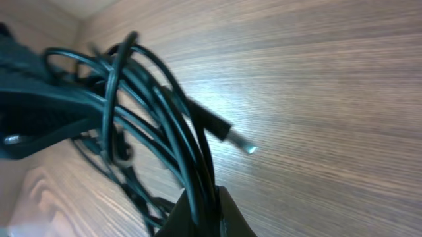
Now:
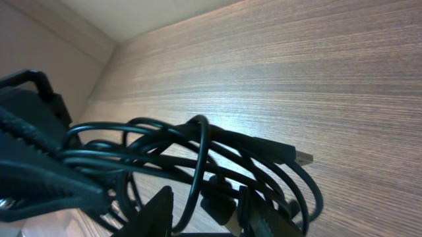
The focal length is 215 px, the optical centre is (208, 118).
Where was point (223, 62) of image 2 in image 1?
[195, 26]
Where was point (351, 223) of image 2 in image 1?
[336, 174]
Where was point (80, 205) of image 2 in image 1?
on the gripper
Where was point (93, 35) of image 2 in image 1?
[52, 13]
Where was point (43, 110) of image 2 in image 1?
moved
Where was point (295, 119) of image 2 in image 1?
[275, 76]
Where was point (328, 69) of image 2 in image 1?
[306, 19]
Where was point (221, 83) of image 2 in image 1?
[195, 49]
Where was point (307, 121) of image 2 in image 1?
[287, 77]
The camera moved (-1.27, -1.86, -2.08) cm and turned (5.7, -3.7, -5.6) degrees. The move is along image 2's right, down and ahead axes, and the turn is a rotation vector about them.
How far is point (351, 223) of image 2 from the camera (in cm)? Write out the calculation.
In image 1: (336, 174)
Lens distortion: small
Without the rotation = (336, 174) rotated by (-5.7, 3.7, 5.6) degrees = (353, 215)
Parallax in y = 215 - 223 = -8 px, too small to triangulate
Depth by eye ≈ 21.1 cm
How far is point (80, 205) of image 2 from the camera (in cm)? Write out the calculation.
In image 1: it moves with the camera, so can't triangulate
Depth by eye ≈ 11.2 cm
